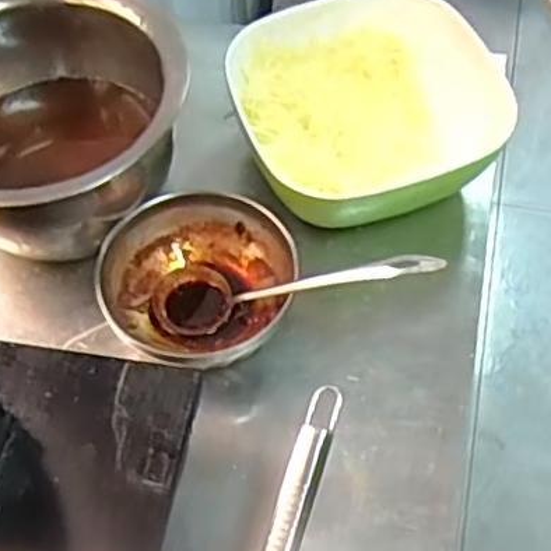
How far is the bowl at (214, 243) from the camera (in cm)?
74.5
